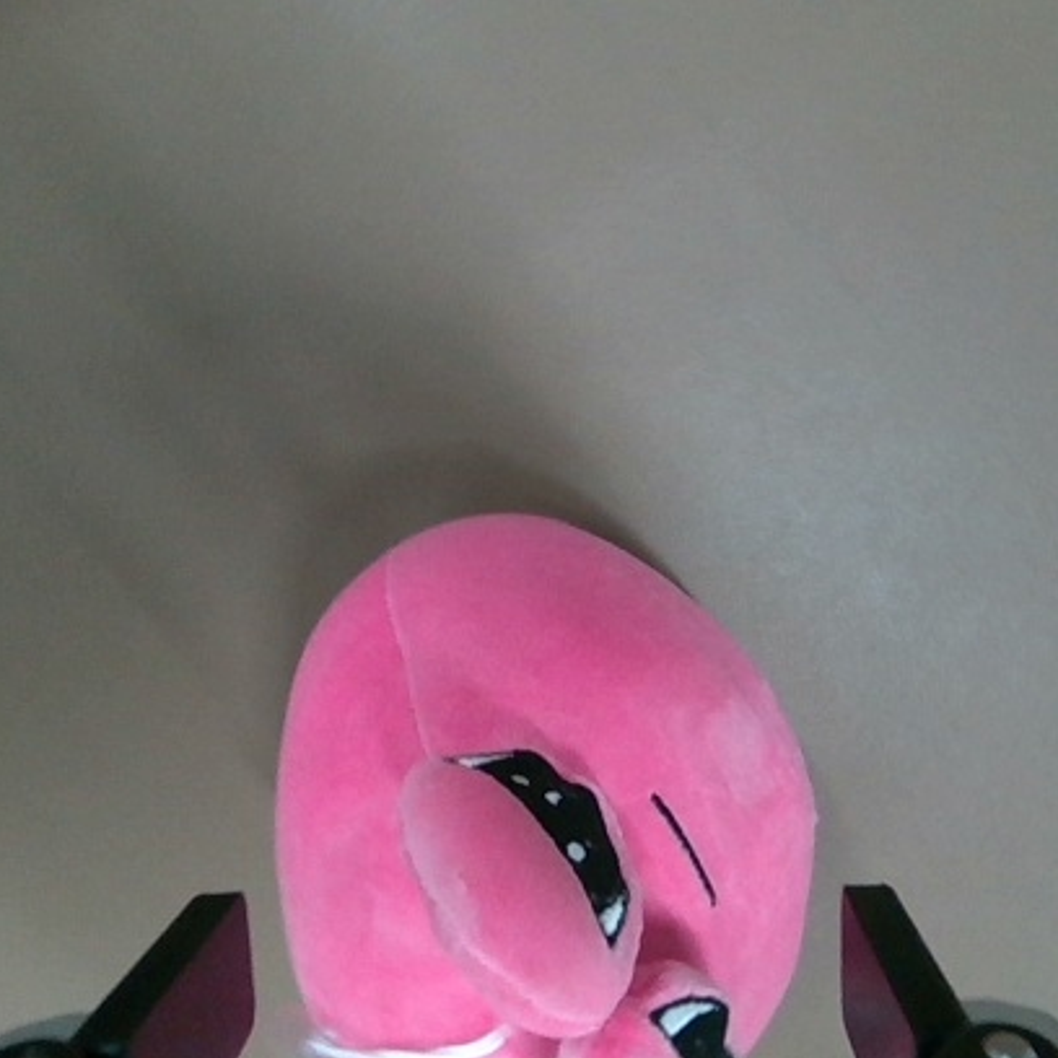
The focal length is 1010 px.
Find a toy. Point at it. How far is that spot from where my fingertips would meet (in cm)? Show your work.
Where the fingertips would meet: at (546, 906), depth ≈ 16.4 cm
Toy: at (545, 802), depth ≈ 20.8 cm
Forward = object depth − fingertip depth = 20.8 − 16.4 = 4.4 cm
Right of the fingertips ≈ -0.3 cm
Down from the fingertips ≈ -0.6 cm
Straight-line distance = √(forward² + right² + down²) = √(4.4² + (-0.3)² + (-0.6)²) = 4.5 cm
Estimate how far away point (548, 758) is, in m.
0.227
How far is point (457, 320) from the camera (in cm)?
35.2
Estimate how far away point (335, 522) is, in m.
0.362
